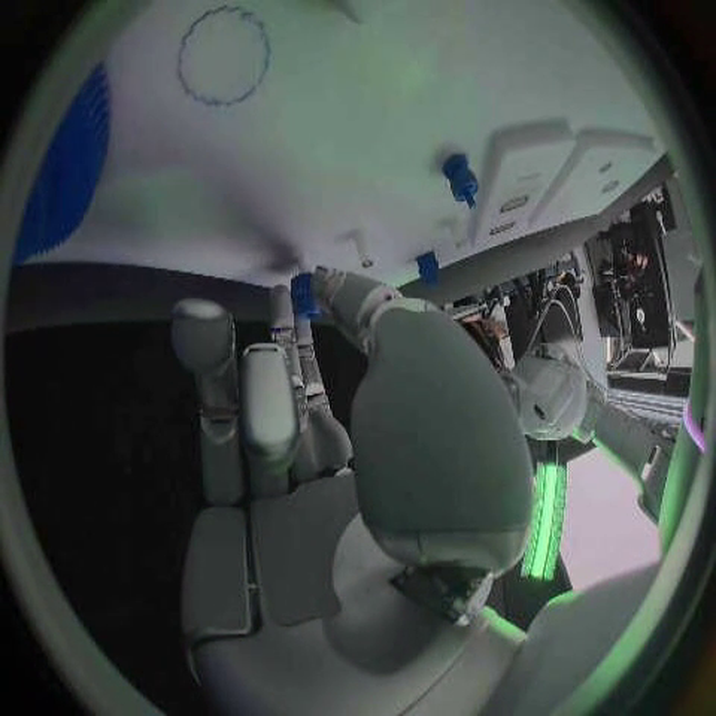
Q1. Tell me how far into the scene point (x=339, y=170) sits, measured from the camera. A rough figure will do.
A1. Looks like 7 cm.

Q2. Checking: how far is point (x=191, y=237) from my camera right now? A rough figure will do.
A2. It's about 7 cm away.

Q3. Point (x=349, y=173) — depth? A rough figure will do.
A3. Approximately 7 cm.

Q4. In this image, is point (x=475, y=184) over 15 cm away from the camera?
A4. No.

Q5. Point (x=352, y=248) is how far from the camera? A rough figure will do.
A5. Roughly 13 cm from the viewpoint.

